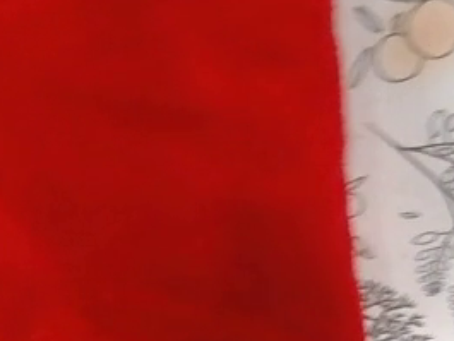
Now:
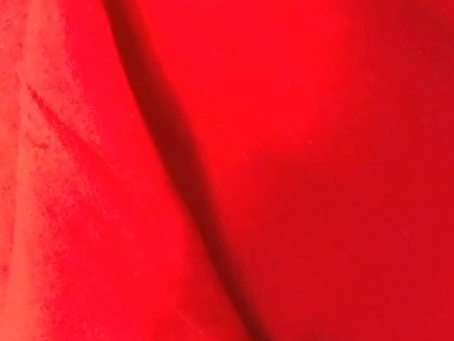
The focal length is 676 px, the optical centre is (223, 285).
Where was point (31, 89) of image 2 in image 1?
out of view
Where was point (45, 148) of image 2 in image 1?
out of view
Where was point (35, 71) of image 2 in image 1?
out of view
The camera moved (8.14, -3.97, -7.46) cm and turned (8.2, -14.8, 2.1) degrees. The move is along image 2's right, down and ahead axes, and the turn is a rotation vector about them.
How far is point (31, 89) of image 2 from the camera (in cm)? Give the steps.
Same point in image 1: out of view, so can't triangulate
Depth by eye ≈ 14.7 cm
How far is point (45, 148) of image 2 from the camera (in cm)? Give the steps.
Same point in image 1: out of view, so can't triangulate
Depth by eye ≈ 15.3 cm
